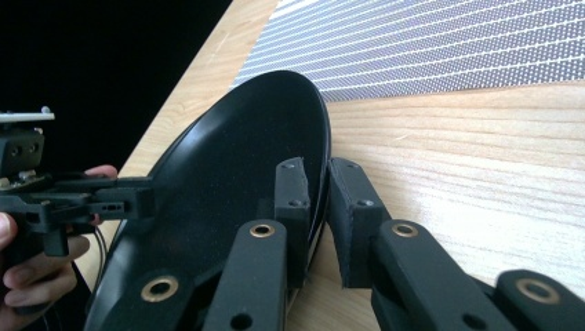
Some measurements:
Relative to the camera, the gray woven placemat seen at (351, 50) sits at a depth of 25.3 cm.
